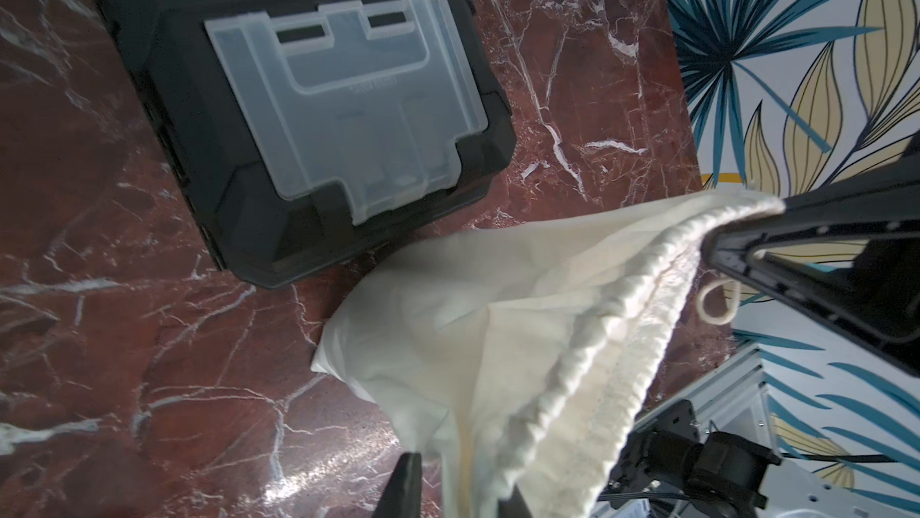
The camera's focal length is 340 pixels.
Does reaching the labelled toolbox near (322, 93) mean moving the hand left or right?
For the labelled toolbox near (322, 93), it's left.
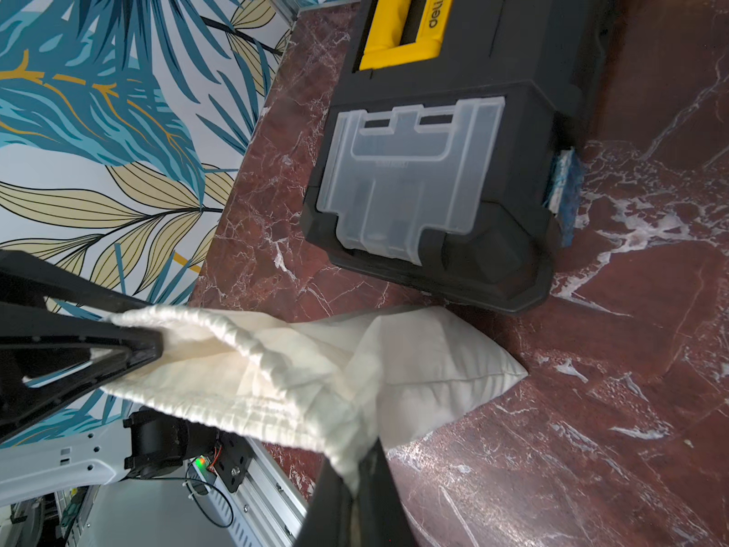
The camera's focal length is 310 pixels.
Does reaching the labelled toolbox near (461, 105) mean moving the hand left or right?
For the labelled toolbox near (461, 105), it's right.
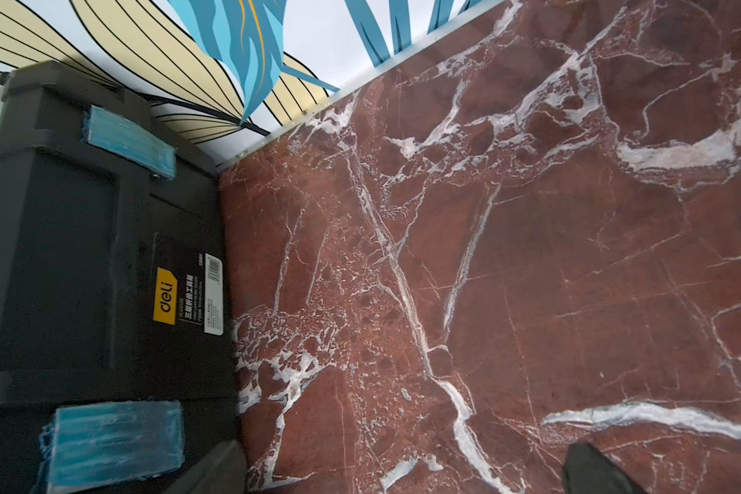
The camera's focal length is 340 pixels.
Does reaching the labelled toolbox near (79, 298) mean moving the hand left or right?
For the labelled toolbox near (79, 298), it's left.
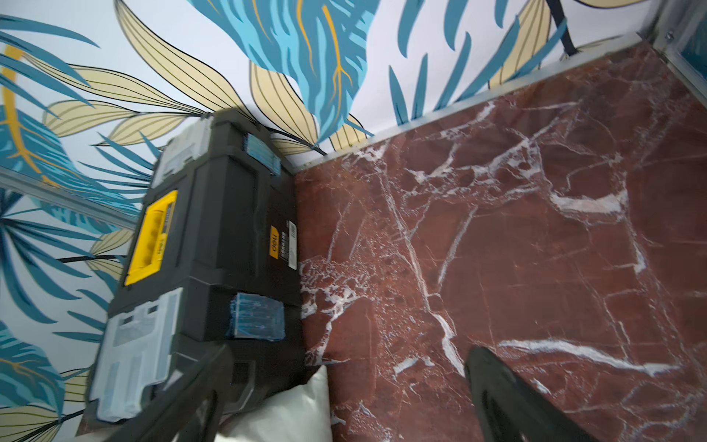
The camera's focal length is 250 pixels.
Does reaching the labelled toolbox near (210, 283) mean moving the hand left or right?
For the labelled toolbox near (210, 283), it's left.
